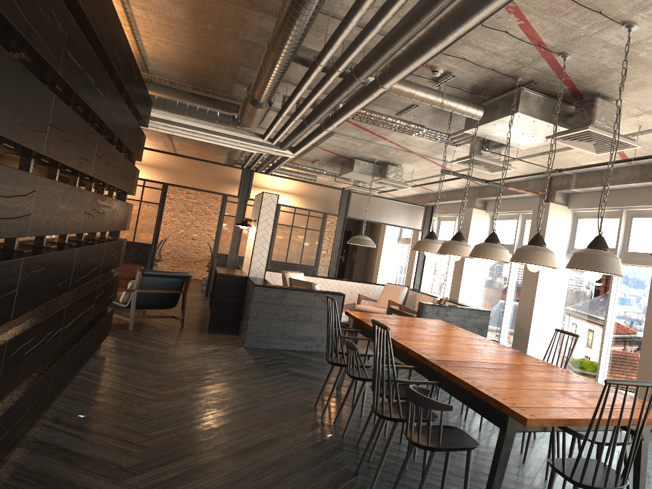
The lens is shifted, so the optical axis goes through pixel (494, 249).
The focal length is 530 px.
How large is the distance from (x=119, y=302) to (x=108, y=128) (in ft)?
13.6

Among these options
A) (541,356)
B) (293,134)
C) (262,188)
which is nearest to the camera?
(293,134)

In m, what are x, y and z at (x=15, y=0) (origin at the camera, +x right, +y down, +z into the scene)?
(-1.68, -0.87, 1.85)

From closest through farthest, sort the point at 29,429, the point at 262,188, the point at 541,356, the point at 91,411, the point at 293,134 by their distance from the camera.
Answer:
1. the point at 29,429
2. the point at 91,411
3. the point at 293,134
4. the point at 541,356
5. the point at 262,188

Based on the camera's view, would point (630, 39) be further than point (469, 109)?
No

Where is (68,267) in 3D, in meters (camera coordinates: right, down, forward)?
(-2.69, 0.11, 3.35)

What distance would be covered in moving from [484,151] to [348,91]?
2353mm

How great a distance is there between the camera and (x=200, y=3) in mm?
3941

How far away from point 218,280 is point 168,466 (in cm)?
501

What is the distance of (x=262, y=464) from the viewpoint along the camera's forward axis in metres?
3.44

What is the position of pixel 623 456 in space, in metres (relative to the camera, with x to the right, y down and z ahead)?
(0.67, 1.06, 2.72)

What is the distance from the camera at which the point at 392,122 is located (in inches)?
224

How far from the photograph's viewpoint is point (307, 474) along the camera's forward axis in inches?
134

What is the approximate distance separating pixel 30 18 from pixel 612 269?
2.85 m

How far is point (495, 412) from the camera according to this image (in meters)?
2.91

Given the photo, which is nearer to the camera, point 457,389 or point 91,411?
point 457,389

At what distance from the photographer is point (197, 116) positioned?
6.37m

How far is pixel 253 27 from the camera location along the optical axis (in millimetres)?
4232

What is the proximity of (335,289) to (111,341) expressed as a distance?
4848 mm

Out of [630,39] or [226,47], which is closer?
[630,39]

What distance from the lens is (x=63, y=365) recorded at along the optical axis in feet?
12.2

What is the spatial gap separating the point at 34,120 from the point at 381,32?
2.28 metres

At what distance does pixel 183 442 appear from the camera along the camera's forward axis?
142 inches
